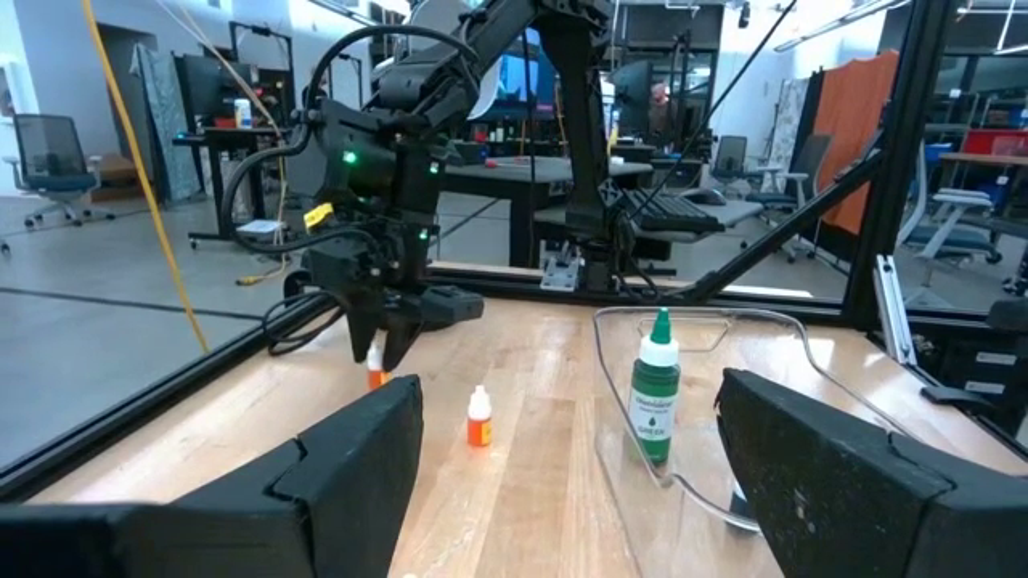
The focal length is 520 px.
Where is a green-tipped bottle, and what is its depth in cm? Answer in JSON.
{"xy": [654, 371], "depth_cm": 38.8}
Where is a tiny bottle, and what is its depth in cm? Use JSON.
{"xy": [479, 408], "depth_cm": 43.0}
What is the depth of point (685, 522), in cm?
35.0
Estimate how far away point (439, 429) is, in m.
0.446
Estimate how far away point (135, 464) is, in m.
0.379
